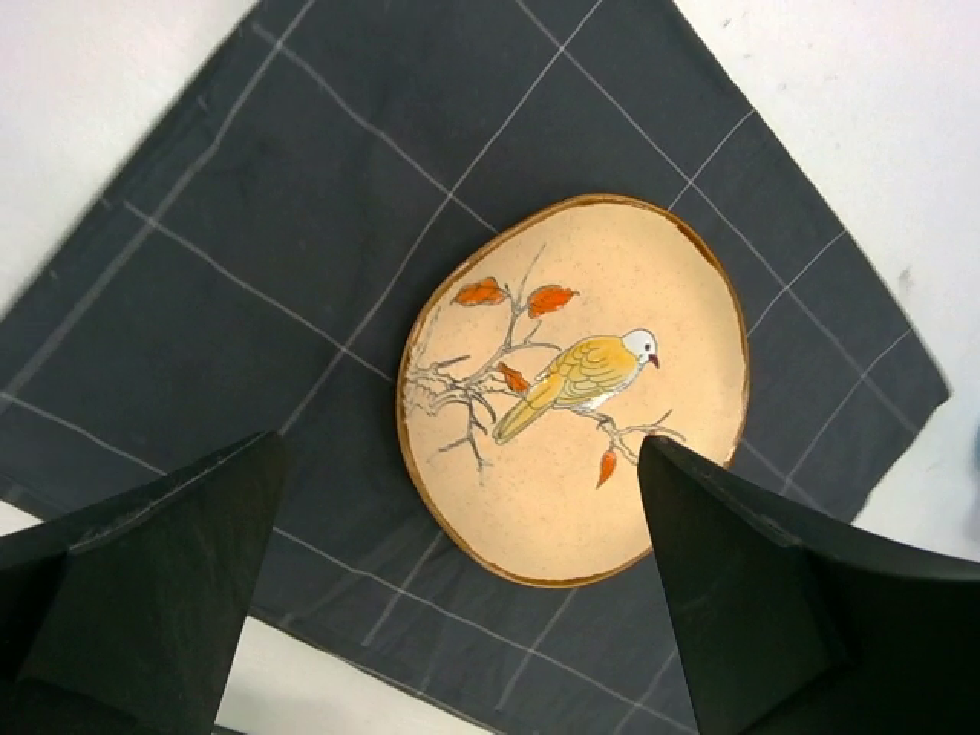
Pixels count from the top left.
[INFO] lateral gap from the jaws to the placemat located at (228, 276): 10.3 cm left
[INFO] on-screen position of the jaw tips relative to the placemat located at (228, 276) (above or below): below
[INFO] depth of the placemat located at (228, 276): 25.3 cm
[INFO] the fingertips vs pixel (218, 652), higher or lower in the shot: higher
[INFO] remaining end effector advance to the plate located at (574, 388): 11.4 cm
